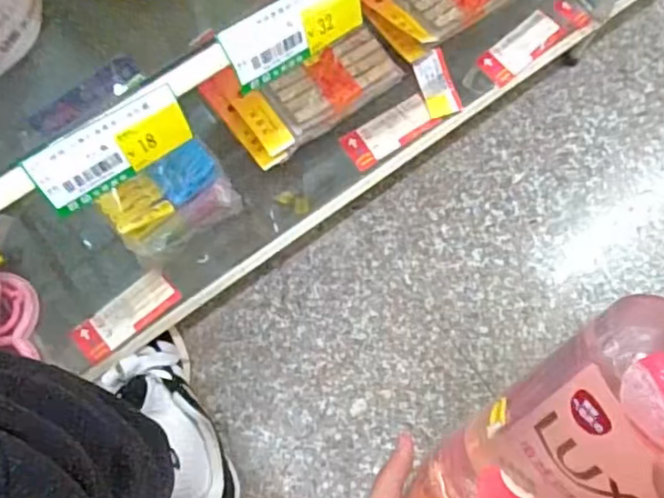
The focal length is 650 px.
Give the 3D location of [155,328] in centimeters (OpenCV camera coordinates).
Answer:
(-17.3, 7.8, 63.8)

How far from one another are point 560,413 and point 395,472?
125mm

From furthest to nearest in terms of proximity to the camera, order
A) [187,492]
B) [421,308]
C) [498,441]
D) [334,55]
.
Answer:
[421,308] → [334,55] → [187,492] → [498,441]

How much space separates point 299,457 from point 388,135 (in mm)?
352

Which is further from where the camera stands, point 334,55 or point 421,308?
point 421,308

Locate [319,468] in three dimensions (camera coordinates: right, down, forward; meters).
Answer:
(-0.013, 0.232, 0.685)

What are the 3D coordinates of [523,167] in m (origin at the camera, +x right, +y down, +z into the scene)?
(0.227, -0.096, 0.770)

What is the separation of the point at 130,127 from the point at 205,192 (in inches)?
11.44

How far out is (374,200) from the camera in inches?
29.88

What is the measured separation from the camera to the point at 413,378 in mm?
710

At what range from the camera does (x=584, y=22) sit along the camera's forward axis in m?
0.713

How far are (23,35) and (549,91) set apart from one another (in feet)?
2.104

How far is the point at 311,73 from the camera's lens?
25.77 inches

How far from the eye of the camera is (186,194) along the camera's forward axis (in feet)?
1.984

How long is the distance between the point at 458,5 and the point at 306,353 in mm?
407

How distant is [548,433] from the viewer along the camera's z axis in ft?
0.927

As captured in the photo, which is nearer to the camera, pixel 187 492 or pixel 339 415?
pixel 187 492

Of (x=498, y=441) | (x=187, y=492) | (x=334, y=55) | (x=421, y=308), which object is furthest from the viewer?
(x=421, y=308)

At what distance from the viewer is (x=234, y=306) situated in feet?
2.382

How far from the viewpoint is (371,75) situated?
0.659 meters

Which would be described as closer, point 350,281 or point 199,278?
point 199,278

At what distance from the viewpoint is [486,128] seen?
0.786 metres

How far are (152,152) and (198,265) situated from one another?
31.4 centimetres
